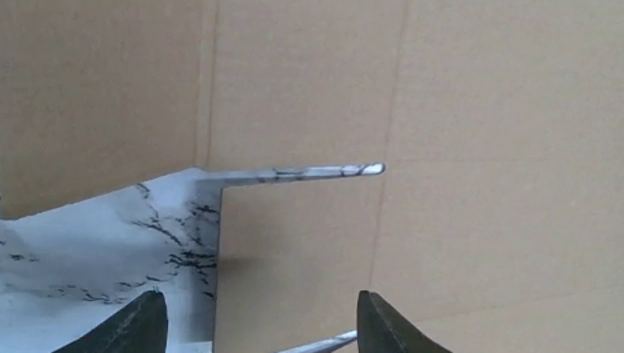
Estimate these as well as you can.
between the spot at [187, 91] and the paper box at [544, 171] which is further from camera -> The paper box at [544, 171]
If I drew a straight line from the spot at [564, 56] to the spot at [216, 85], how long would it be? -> 0.127 m
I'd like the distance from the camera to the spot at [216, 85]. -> 0.151 m
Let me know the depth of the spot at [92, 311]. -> 0.151 m
